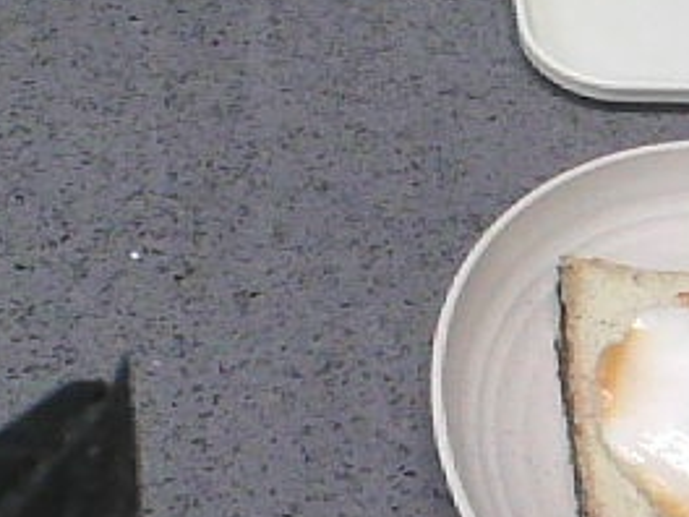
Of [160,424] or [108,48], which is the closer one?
[160,424]

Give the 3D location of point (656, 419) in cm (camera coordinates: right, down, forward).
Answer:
(7.9, 4.1, 32.4)

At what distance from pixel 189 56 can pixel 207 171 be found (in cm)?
5.7

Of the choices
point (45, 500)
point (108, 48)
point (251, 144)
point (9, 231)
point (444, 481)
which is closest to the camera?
point (45, 500)

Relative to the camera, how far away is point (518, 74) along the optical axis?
0.449 meters

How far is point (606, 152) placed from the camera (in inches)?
16.77

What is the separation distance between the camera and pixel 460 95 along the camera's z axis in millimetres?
441

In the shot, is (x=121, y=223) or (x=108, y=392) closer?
(x=108, y=392)

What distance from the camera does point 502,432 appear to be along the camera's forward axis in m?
0.344

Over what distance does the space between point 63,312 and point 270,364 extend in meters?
0.060

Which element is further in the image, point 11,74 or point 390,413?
point 11,74

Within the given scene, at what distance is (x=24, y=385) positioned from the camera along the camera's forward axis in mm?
357

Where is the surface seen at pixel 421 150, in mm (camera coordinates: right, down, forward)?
(25, -36, 423)

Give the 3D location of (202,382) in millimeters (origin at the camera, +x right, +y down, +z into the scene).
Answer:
(-38, 33, 358)

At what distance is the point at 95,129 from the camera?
42.3 centimetres

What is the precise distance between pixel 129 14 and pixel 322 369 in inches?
6.68

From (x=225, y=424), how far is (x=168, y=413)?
0.60 inches

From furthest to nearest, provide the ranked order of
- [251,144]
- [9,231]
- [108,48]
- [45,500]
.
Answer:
[108,48], [251,144], [9,231], [45,500]

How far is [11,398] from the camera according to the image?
0.354 meters

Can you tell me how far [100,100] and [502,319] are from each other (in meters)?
0.158

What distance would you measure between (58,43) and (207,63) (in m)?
0.050

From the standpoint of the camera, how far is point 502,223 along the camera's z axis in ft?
1.198

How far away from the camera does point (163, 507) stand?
1.089 feet
